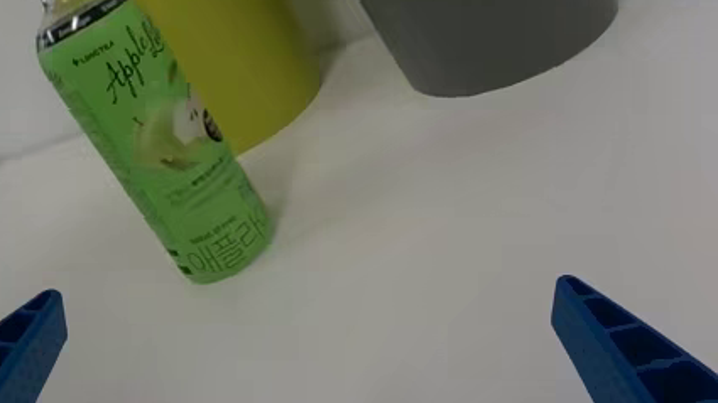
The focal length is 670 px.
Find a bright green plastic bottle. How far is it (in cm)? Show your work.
Location: (114, 69)
Opposite edges: (90, 137), (183, 75)
Size in the image = √((183 - 90)² + (137 - 75)²) = 112 px
True size ≈ 5.9 cm
Depth = focal length × true size / size in the image = 670 × 5.9 / 112 = 35.3 cm
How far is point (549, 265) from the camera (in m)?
0.276
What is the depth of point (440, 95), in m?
0.457
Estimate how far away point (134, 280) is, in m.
0.432
